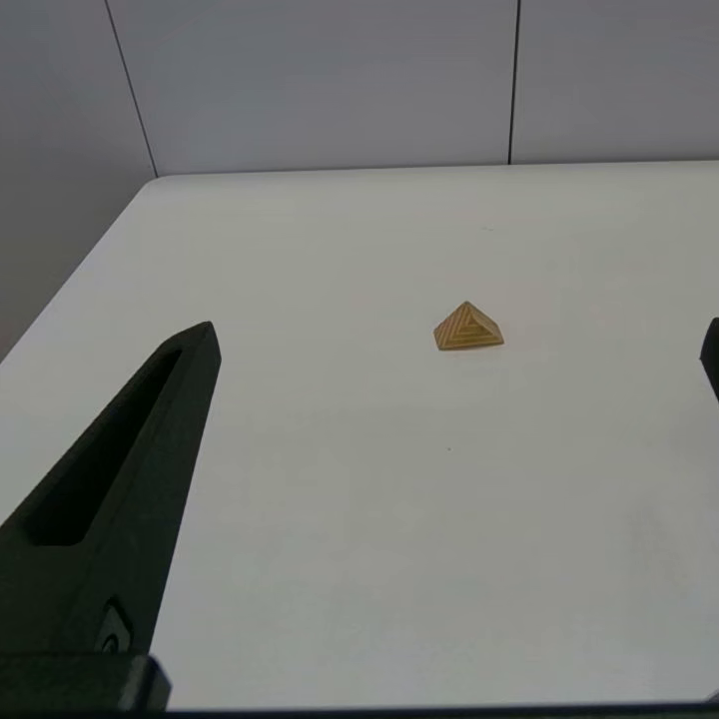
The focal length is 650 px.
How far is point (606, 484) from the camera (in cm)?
36.4
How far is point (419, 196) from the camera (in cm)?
65.4
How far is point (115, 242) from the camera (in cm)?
59.8
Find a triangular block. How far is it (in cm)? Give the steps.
Location: (468, 331)
Opposite edges: (437, 328), (493, 321)
Apparent size = sqrt((493 - 437)**2 + (328 - 321)**2) = 56 px
Real size ~ 4.1 cm
Depth = focal length * real size / apparent size = 650 * 4.1 / 56 = 47.6 cm
